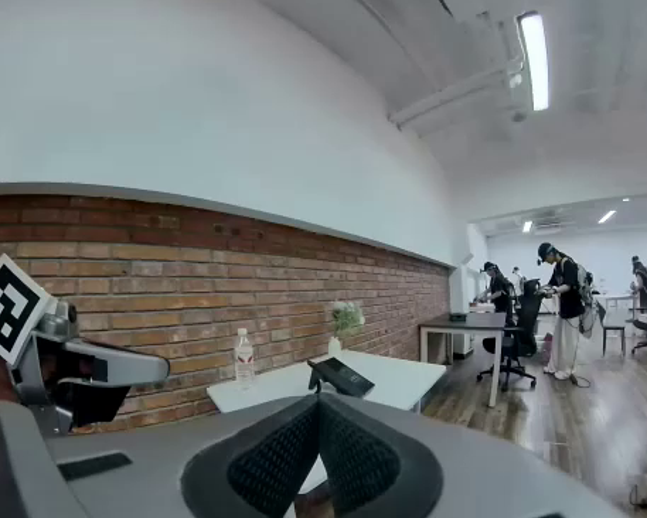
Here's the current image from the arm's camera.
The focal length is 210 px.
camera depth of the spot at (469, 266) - 3.52 m
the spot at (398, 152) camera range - 1.98 m
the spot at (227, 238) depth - 0.87 m
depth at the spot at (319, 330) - 1.13 m
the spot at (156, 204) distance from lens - 0.69 m
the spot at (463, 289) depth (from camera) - 2.97 m
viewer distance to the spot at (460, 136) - 2.61 m
